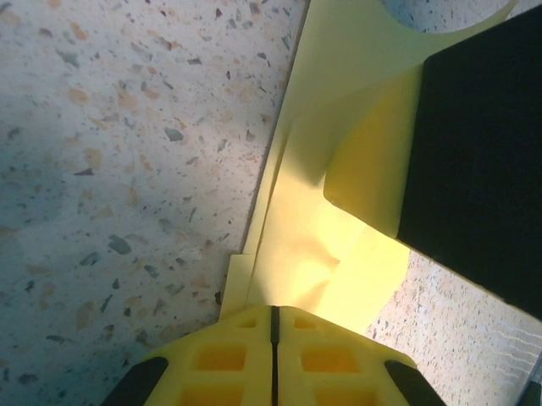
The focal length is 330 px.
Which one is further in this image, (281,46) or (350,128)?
(350,128)

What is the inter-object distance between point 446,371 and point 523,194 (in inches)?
7.82

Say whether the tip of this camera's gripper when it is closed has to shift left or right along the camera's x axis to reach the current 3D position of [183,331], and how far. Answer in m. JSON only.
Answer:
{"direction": "left", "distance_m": 0.022}

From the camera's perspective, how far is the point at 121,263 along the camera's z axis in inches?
2.70

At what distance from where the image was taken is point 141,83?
68 mm

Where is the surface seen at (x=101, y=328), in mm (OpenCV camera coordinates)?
(-35, 26, 67)

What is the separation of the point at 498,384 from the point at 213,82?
14.24 inches

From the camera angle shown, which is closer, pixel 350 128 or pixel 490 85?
pixel 490 85

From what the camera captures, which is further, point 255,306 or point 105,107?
point 255,306

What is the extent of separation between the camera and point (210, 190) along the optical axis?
0.081 m

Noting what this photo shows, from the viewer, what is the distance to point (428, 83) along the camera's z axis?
0.064 metres

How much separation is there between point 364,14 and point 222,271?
10.0 centimetres

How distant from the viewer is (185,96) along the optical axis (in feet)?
0.244

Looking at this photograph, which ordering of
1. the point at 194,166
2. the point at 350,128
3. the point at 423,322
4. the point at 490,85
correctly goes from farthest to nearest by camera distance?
the point at 423,322, the point at 350,128, the point at 194,166, the point at 490,85

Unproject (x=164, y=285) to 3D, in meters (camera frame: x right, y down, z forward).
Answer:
(-0.024, 0.019, 0.075)

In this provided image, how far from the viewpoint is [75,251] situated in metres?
0.063

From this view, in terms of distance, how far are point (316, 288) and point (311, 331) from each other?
3.4 cm

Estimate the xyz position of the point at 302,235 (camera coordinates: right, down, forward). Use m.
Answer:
(0.010, 0.010, 0.102)

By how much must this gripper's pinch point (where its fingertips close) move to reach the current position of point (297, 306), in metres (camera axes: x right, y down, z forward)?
(0.007, -0.001, 0.010)

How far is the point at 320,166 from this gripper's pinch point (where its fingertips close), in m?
0.049

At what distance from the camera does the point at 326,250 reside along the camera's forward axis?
109 mm

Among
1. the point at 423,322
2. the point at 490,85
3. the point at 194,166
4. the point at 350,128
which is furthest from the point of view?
the point at 423,322

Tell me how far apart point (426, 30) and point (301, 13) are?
0.082 m

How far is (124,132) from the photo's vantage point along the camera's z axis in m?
0.067

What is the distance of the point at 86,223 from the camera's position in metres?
0.064

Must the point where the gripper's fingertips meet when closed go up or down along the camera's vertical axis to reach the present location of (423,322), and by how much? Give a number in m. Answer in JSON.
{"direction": "down", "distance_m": 0.029}
